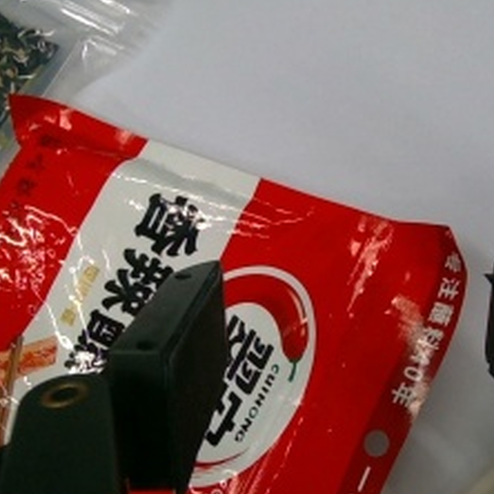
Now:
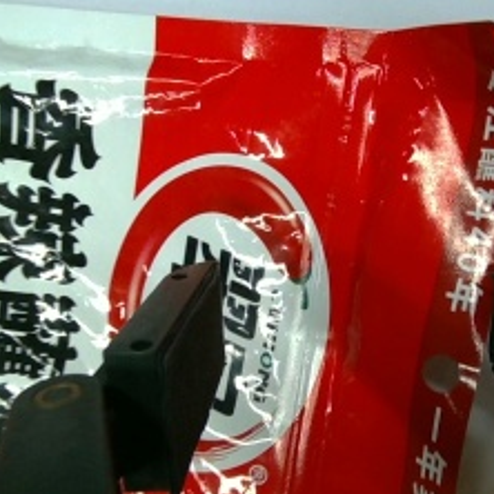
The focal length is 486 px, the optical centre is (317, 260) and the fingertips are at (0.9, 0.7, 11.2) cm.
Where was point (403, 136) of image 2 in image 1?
[389, 286]
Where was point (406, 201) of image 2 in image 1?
[380, 326]
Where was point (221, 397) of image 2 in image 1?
[213, 431]
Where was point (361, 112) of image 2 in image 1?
[365, 264]
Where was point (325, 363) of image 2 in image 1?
[292, 424]
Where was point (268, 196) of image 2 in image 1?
[292, 302]
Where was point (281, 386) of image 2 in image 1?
[256, 433]
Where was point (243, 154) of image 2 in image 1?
[286, 272]
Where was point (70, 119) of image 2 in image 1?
[187, 222]
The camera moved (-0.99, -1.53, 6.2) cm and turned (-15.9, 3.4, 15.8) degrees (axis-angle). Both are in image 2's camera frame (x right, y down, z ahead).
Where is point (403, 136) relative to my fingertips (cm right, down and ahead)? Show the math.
In image 1: (389, 286)
Lens distortion: small
Corrected for the turn = (389, 286) rotated by (15.9, -3.4, -15.8) degrees = (347, 134)
Shift in x = 347 - 403 = -56 px
Pixels from centre = 347 - 317 = 30 px
Depth = (focal length * move right - pixels from centre * move ahead) / shift = (486 * (-0.99) - 30 * 6.2) / (-56) = (-481.14 - 186) / (-56) = -667.14 / (-56) = 11.9 cm
Right of the camera = (x - centre x) * depth / focal length = (403 - 317) * 11.9 / 486 = 2.1 cm
Down from the camera = (y - centre y) * depth / focal length = (136 - 260) * 11.9 / 486 = -3.0 cm
Offset = (right, down, depth) - fingertips = (2.1, -3.0, 11.9) - (0.9, 0.7, 11.2) = (1.2, -3.7, 0.7) cm
Between the fingers? no
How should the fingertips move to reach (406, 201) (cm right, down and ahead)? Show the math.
In image 1: (380, 326)
Lens distortion: small
Corrected for the turn = (380, 326) rotated by (15.9, -3.4, -15.8) degrees = (348, 176)
Shift in x = 348 - 406 = -58 px
Pixels from centre = 348 - 317 = 31 px
Depth = (focal length * move right - pixels from centre * move ahead) / shift = (486 * (-0.99) - 31 * 6.2) / (-58) = (-481.14 - 192.2) / (-58) = -673.34 / (-58) = 11.6 cm
Right of the camera = (x - centre x) * depth / focal length = (406 - 317) * 11.6 / 486 = 2.1 cm
Down from the camera = (y - centre y) * depth / focal length = (201 - 260) * 11.6 / 486 = -1.4 cm
Offset = (right, down, depth) - fingertips = (2.1, -1.4, 11.6) - (0.9, 0.7, 11.2) = (1.2, -2.1, 0.4) cm
Between the fingers? no
